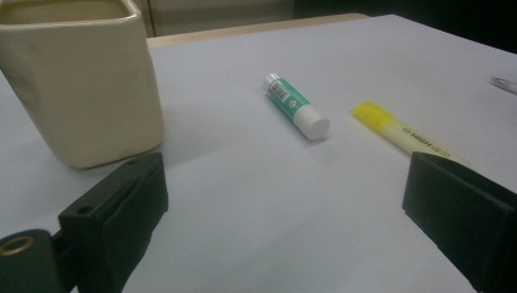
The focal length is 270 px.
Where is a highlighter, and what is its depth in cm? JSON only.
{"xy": [372, 115], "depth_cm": 27.2}
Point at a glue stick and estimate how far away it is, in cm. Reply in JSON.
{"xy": [312, 125], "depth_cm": 24.4}
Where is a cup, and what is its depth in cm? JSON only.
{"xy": [76, 62], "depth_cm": 15.8}
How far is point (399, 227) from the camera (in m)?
0.189
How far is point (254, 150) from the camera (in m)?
0.239
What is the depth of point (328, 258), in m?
0.169
